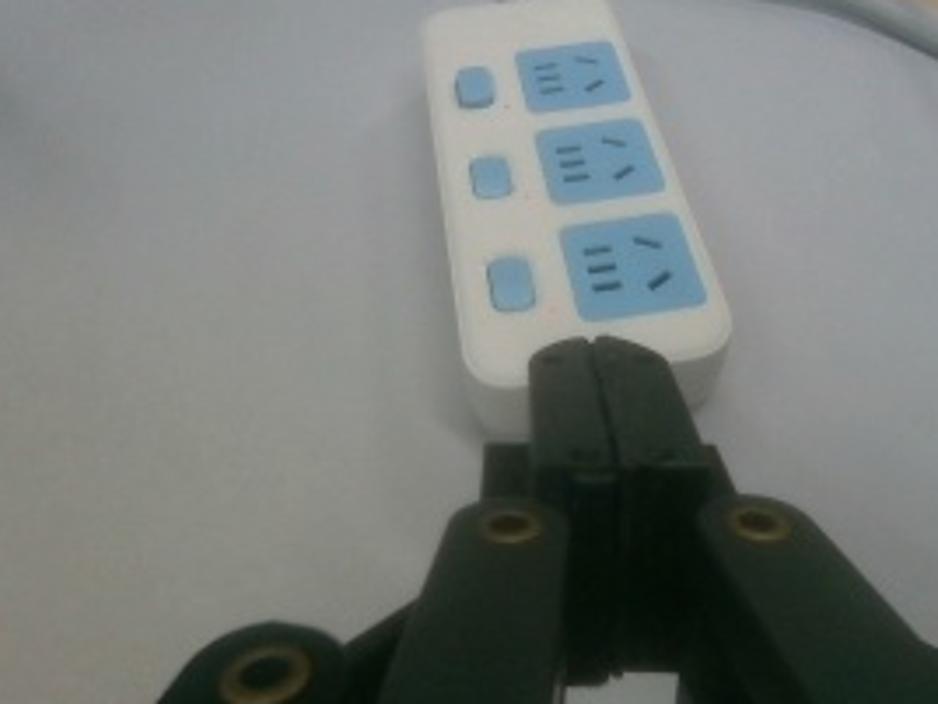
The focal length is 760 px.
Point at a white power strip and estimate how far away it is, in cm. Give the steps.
Location: (579, 260)
Endpoints: (445, 229), (680, 190)
Apparent size = sqrt((680 - 445)**2 + (229 - 190)**2) = 238 px
True size ~ 6.9 cm
Depth = focal length * true size / apparent size = 760 * 6.9 / 238 = 22.0 cm
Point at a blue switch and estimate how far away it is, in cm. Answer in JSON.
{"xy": [477, 78], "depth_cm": 25.4}
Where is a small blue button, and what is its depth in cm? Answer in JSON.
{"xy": [512, 285], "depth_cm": 20.6}
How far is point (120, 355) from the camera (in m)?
0.234
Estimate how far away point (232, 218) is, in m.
0.265
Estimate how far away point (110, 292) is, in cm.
24.8
